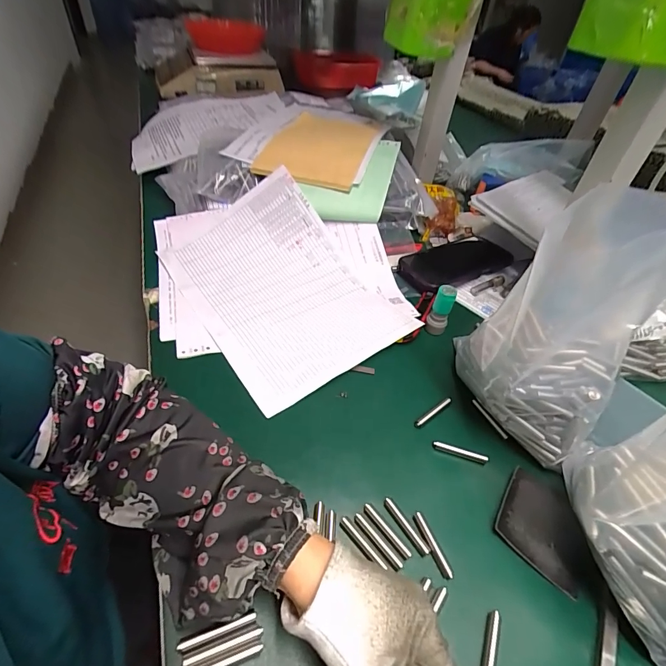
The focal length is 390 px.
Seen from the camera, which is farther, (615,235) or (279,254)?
(279,254)

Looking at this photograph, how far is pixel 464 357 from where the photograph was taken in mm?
395

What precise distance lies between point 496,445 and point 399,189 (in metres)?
0.377

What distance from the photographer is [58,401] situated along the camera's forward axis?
24.4 centimetres

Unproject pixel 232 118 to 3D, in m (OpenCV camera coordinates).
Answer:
(-0.201, -0.430, 0.781)

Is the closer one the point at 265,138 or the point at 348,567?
the point at 348,567

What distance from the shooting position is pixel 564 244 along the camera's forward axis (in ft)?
1.265

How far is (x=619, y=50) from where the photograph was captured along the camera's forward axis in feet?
0.866

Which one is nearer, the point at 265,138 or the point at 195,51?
the point at 265,138

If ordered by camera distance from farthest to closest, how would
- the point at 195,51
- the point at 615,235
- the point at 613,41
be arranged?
the point at 195,51 → the point at 615,235 → the point at 613,41

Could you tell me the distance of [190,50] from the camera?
43.55 inches

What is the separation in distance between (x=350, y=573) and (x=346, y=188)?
44.9cm

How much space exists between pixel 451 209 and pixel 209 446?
1.751 feet

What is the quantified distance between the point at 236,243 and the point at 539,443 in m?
0.424

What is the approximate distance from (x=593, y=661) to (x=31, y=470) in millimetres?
379

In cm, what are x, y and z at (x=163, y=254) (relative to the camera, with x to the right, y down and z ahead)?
(-22.2, -10.3, 51.3)

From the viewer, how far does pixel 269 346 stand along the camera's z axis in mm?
429

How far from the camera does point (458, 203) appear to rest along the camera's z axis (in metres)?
0.645

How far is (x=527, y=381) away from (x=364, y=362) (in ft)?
0.522

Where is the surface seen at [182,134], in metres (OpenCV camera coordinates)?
(-0.283, -0.373, 0.735)

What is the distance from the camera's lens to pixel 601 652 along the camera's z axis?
26.0 cm

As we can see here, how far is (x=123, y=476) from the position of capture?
264 millimetres

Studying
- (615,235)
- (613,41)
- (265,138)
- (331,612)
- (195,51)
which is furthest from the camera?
(195,51)
